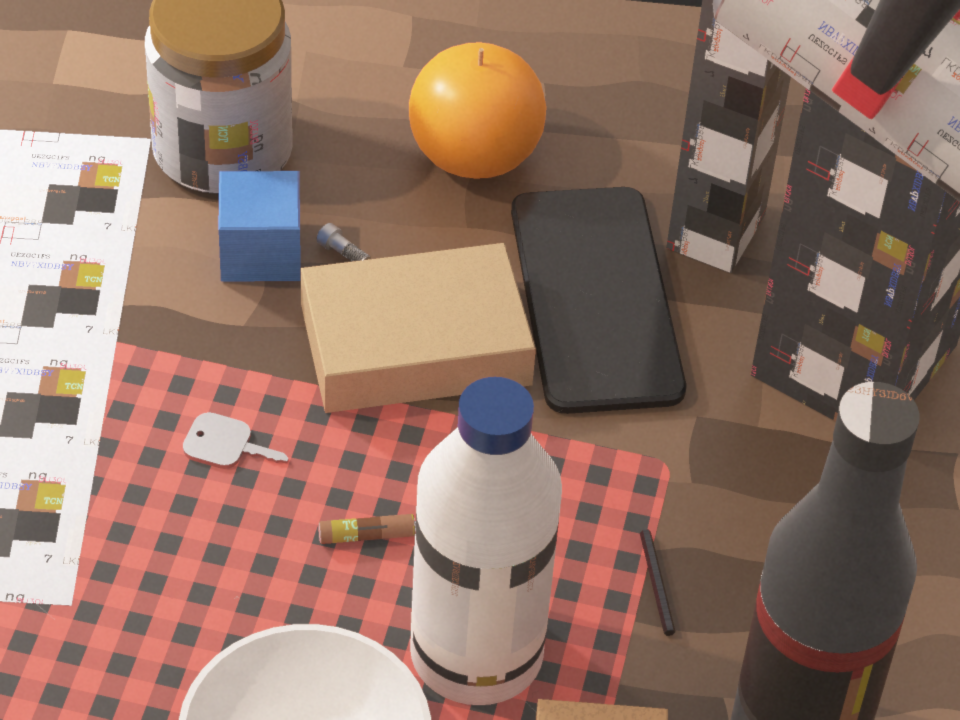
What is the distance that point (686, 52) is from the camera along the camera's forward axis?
57.16 inches

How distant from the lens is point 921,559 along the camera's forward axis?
1.237 metres

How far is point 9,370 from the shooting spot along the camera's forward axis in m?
1.285

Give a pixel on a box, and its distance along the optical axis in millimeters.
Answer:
(415,326), 1277 millimeters

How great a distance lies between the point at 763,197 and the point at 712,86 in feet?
0.349

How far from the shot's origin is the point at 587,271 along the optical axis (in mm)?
1333

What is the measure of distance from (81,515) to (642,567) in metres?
0.261

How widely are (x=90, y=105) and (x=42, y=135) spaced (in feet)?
0.108

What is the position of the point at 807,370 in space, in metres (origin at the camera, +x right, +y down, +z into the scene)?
(0.157, 0.005, 1.275)

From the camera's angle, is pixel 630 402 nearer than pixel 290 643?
No

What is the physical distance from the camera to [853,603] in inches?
40.97

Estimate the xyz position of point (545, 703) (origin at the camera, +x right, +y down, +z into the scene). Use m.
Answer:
(0.027, 0.143, 1.107)

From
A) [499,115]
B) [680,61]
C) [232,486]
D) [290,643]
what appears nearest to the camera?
[290,643]

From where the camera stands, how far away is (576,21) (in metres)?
1.464

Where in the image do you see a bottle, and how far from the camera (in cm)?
[837, 575], 103.5 cm

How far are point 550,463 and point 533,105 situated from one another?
0.999ft

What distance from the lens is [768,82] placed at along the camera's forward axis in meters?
1.253

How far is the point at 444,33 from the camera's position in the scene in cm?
145.3

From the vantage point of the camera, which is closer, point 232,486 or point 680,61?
point 232,486
